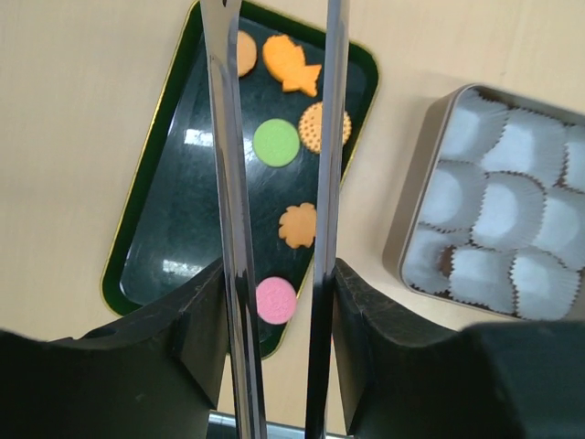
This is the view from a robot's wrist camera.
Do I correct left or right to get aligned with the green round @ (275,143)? left
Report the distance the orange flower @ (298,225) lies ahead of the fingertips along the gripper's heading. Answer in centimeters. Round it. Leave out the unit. 13
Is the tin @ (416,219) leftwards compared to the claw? No.
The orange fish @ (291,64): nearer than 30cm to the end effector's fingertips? Yes.
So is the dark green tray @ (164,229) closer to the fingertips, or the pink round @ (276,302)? pink round
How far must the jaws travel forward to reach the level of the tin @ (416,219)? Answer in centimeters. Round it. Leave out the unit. 11
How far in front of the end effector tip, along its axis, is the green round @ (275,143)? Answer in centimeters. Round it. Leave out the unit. 19
